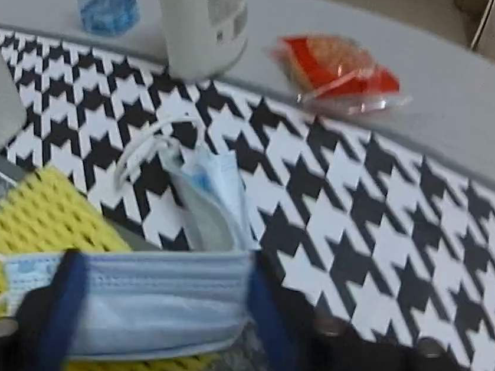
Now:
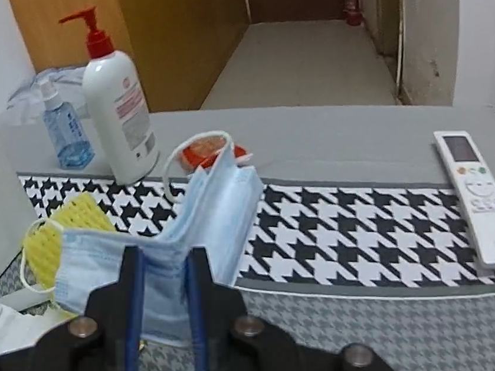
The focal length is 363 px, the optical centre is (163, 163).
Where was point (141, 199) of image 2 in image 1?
[210, 116]
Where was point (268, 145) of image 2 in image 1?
[417, 86]
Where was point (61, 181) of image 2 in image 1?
[77, 52]
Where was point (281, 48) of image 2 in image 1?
out of view
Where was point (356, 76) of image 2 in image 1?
[429, 19]
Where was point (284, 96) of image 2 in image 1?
hidden
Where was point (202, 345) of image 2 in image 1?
on the gripper
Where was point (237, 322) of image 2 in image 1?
on the gripper
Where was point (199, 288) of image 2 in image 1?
on the gripper
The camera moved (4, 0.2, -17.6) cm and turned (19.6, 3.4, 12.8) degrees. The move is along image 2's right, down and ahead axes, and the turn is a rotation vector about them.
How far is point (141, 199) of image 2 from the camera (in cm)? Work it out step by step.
Same point in image 1: (210, 116)
Lens distortion: small
Without the rotation = (210, 116) rotated by (-19.6, -3.4, -12.8) degrees = (191, 234)
Parallax in x = 191 - 141 = 50 px
Pixels from centre = 191 - 163 = 28 px
Depth = (focal length * move right - pixels from centre * move ahead) / parallax = (363 * 4 - 28 * (-17.6)) / 50 = (1452 - (-492.8)) / 50 = 1944.8 / 50 = 38.9 cm
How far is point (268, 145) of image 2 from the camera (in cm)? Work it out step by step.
Same point in image 1: (417, 86)
Lens distortion: too large to triangulate
Depth by eye ~ 41.1 cm
